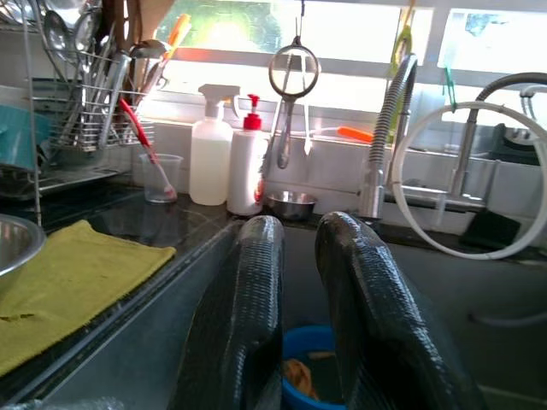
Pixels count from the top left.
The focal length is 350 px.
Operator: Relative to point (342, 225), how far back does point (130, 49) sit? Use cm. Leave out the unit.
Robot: 39.6
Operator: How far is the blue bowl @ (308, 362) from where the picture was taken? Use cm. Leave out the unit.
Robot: 53.8
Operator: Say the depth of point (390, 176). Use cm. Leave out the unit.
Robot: 52.1
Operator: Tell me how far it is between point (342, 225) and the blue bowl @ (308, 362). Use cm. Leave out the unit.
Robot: 51.5
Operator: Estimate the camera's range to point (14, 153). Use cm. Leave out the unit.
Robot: 44.4
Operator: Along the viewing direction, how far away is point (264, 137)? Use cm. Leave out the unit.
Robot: 54.7
